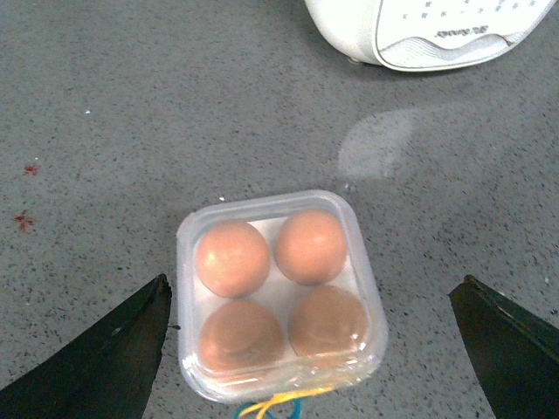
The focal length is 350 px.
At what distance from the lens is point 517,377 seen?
0.256ft

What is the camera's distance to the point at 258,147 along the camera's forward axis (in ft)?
0.945

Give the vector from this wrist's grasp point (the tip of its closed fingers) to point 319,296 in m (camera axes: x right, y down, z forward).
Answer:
(0.011, 0.020, 0.075)

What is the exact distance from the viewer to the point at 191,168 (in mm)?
276

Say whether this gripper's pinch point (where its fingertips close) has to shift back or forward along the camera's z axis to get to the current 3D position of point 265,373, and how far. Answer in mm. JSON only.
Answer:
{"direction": "forward", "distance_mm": 58}

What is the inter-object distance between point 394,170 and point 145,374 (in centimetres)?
24.3

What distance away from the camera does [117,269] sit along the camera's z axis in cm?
23.5

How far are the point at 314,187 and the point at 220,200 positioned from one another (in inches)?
2.86

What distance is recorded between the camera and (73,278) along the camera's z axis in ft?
0.761

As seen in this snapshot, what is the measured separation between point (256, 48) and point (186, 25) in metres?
0.085

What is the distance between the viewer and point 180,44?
1.160 feet

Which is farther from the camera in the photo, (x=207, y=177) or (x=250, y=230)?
(x=207, y=177)

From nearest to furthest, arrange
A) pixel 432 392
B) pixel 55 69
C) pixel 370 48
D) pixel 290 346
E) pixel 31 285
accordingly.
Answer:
pixel 290 346 < pixel 432 392 < pixel 31 285 < pixel 370 48 < pixel 55 69

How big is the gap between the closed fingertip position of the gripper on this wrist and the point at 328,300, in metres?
0.076

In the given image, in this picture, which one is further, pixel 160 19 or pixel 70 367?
pixel 160 19

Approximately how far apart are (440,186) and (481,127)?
0.081 metres

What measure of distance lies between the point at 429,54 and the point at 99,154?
0.945ft

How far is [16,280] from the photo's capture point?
23.1 cm

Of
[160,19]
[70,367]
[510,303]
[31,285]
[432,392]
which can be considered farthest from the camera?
[160,19]

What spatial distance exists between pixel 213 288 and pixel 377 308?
82mm

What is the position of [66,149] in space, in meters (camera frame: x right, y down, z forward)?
(-0.175, -0.054, 0.286)

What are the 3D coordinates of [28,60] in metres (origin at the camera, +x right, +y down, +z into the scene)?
(-0.247, -0.152, 0.341)

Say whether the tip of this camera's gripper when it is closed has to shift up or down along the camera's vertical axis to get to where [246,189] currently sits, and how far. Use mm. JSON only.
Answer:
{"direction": "up", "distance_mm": 40}

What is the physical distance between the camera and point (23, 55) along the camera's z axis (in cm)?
34.4

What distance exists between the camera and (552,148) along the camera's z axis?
0.294 m

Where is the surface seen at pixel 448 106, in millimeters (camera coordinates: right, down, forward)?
(154, -98, 316)

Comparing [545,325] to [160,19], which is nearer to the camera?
[545,325]
